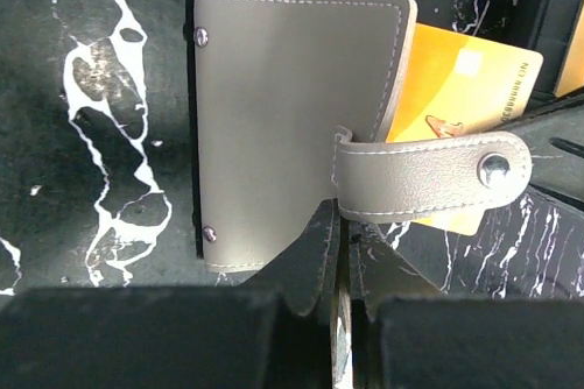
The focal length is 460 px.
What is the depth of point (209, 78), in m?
0.162
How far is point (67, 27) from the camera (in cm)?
13.6
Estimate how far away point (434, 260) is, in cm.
29.0
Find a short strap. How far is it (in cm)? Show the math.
Location: (402, 182)
Endpoints: (333, 174), (528, 180)
Size in pixels = √((528 - 333)² + (180 - 174)²) = 195 px
True size ≈ 5.0 cm
Depth = focal length · true size / size in pixels = 460 · 5.0 / 195 = 11.8 cm
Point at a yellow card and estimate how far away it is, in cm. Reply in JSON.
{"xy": [468, 84], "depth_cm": 18.0}
